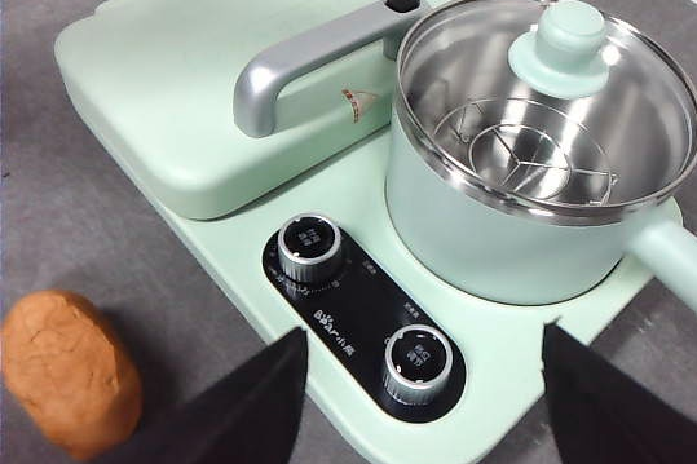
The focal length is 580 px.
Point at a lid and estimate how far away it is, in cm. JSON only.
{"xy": [573, 78], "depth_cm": 27.4}
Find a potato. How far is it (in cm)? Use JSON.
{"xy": [70, 371], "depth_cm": 28.2}
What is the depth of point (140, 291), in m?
0.36
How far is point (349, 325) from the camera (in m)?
0.30
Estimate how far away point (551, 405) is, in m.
0.11
